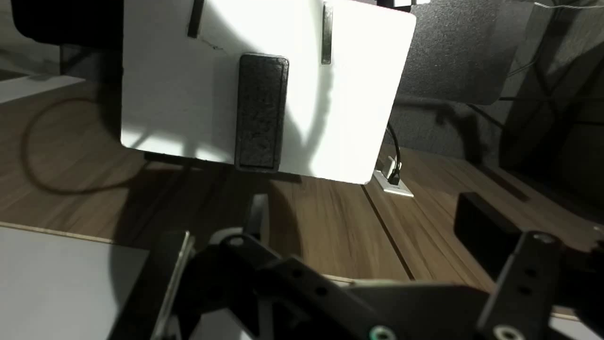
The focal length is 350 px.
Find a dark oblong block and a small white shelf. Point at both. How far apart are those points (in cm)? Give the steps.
Dark oblong block: pixel (261, 113), depth: about 37.9 cm
Small white shelf: pixel (179, 94), depth: about 38.4 cm
Gap in the image plane: about 9.4 cm
Depth gap = 38.4 - 37.9 = 0.5 cm
Straight-line distance = sqrt(gap in the image plane^2 + depth gap^2) = sqrt(9.4^2 + 0.5^2) = 9.4 cm
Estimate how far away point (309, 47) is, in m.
0.371
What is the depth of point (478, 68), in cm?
43.7
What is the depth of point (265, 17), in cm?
36.1
